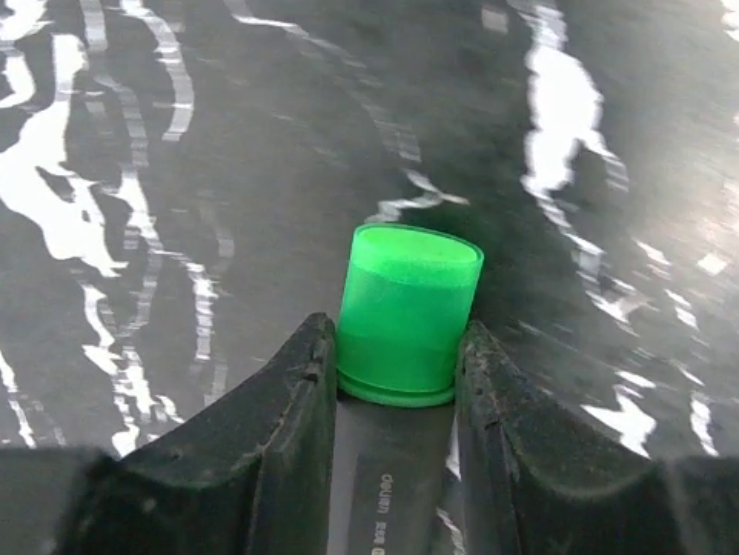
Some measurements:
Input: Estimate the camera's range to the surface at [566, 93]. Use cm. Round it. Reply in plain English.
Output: The depth is 12cm.
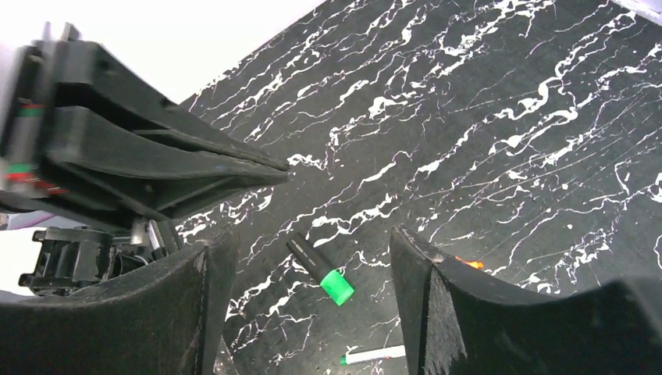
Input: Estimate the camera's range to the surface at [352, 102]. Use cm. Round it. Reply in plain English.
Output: The depth is 51cm.
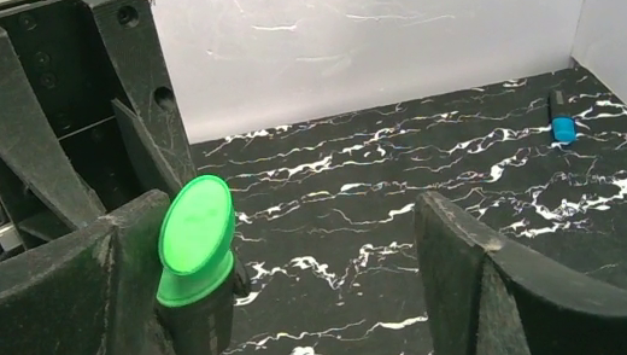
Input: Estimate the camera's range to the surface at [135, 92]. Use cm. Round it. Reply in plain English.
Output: The depth is 19cm.
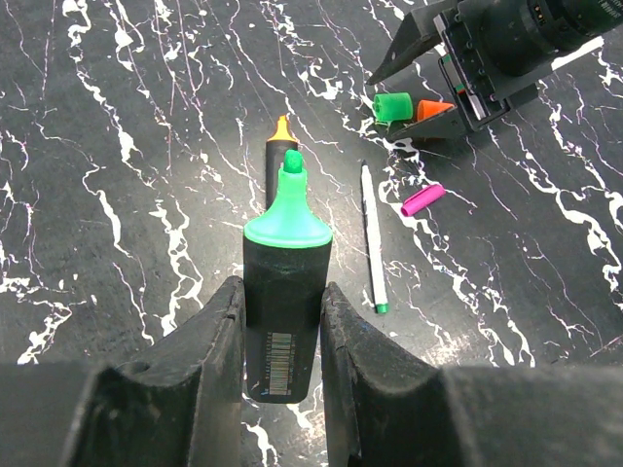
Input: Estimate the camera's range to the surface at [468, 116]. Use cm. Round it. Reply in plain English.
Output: The depth is 31cm.
